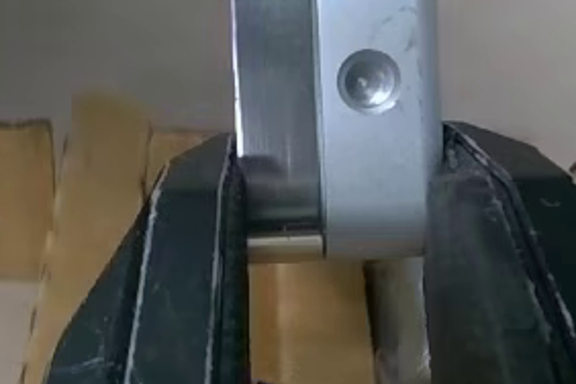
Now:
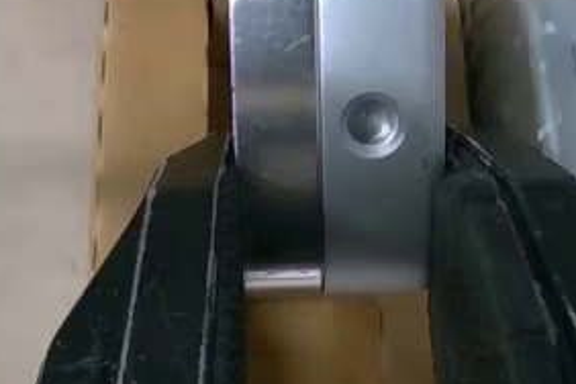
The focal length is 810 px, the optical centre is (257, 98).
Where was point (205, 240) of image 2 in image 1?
on the gripper
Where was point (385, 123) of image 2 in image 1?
moved
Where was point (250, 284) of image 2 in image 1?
on the gripper
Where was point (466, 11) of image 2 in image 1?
out of view
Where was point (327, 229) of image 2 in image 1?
moved
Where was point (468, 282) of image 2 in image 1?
on the gripper
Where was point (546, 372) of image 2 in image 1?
on the gripper
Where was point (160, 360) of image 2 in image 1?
on the gripper
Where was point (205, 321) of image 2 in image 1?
on the gripper
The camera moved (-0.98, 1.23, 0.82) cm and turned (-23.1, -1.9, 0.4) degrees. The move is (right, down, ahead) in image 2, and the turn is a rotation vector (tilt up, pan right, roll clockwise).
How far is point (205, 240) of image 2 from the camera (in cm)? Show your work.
In image 1: it moves with the camera, so can't triangulate
Depth by eye ~ 7.1 cm
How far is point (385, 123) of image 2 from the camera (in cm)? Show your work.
In image 1: it moved, so can't triangulate
Depth by eye ~ 8.6 cm
